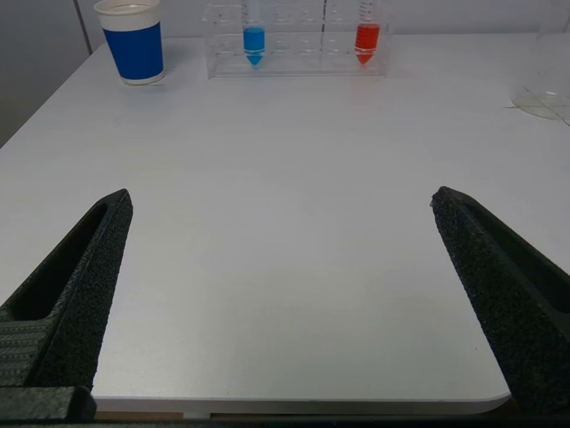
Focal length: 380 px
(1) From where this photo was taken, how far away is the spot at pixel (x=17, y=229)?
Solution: I'd say 29.0 centimeters.
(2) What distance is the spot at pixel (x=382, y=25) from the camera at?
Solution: That's 50.8 centimeters.
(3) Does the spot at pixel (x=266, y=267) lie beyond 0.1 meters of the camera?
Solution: Yes
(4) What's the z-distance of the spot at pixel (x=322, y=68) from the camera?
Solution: I'd say 51.5 centimeters.
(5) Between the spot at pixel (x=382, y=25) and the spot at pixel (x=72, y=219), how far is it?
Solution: I'd say 44.4 centimeters.
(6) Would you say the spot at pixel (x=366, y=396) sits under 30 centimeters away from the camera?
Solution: Yes
